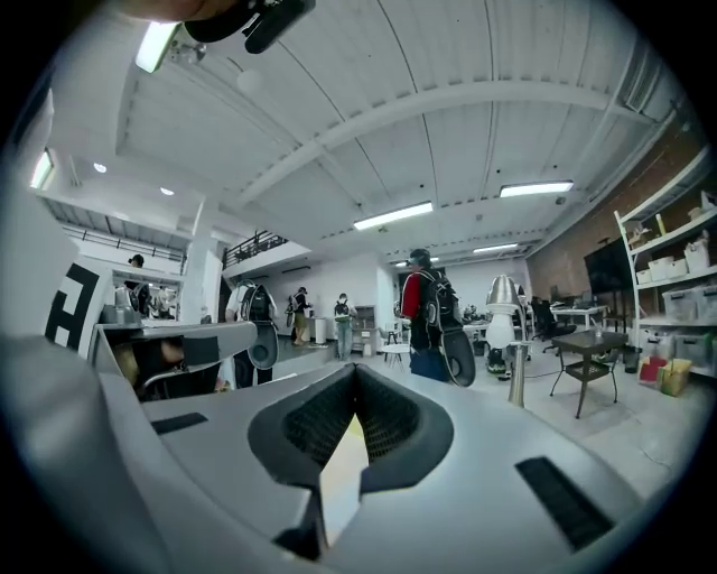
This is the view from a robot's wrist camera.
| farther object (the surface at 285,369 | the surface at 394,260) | The surface at 394,260. |
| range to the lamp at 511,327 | 0.23 m. |
